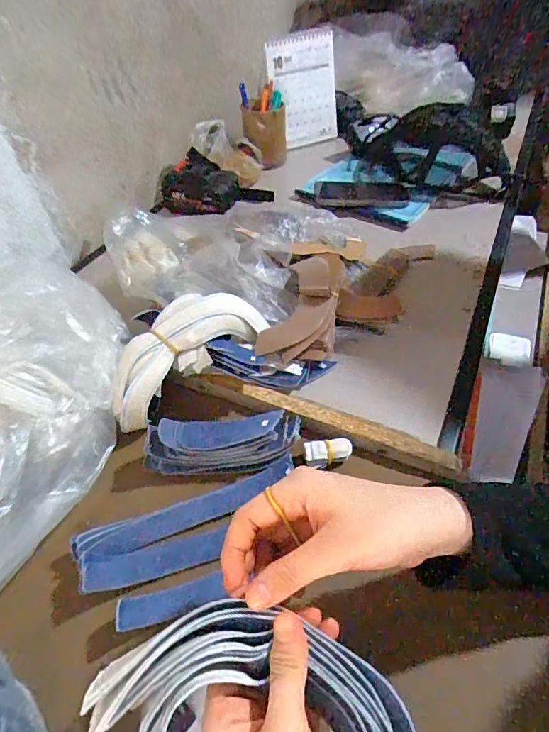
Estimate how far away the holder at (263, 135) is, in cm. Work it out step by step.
Opposite edges: (257, 101), (262, 165)
Physical size ≈ 12.8 cm
Size in pixels = √((262 − 257)² + (165 − 101)²) = 64 px
Focal length ≈ 440 px
Distance from the camera = focal length × physical size ÷ size in pixels = 440 × 12.8 ÷ 64 = 88.0 cm
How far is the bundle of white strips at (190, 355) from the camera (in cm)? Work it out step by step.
Opposite edges: (114, 418), (254, 307)
Physical size ≈ 18.1 cm
Size in pixels = √((254 − 114)² + (418 − 307)²) = 179 px
Distance from the camera = focal length × physical size ÷ size in pixels = 440 × 18.1 ÷ 179 = 44.5 cm
